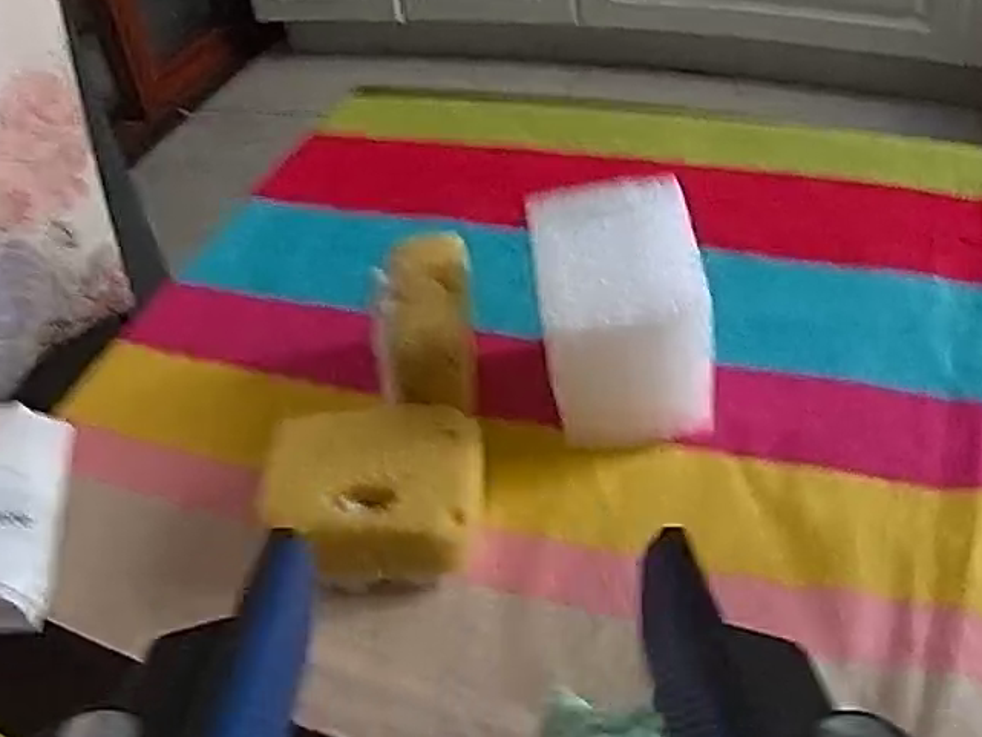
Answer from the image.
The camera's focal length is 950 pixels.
Which side of the yellow sponge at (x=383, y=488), right or left from the camera's view, is nearer to the white foam block at (x=621, y=287) for a hand to reach in? right
A robot computes the horizontal offset from the yellow sponge to the white foam block at (x=621, y=287) in image pixels, with x increasing rightward. Is that offset positive or negative? positive
If a waterline drawn on the image rose steadily from its bottom edge, which of the white foam block at (x=621, y=287) or the yellow sponge would it reach last? the white foam block
